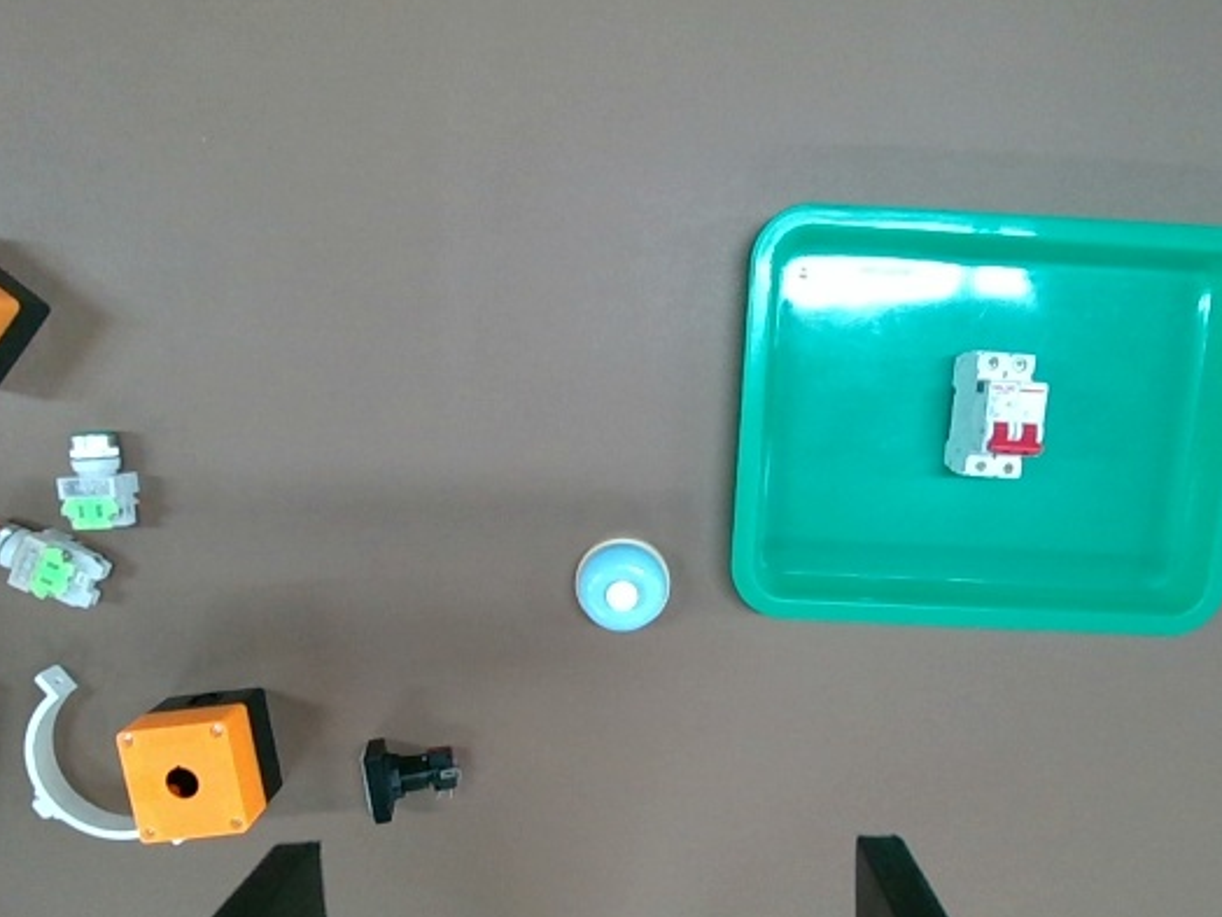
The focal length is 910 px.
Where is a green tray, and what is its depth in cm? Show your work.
Pixel: (831, 430)
Edges: (992, 629), (1016, 216)
Size in pixels = sqrt((1016 - 992)^2 + (629 - 216)^2) = 414 px
Actual size ≈ 26.7 cm
Distance = focal length * actual size / size in pixels = 910 * 26.7 / 414 = 58.7 cm
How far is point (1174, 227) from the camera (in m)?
0.56
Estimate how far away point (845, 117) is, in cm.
57.2
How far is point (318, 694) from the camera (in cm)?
64.1
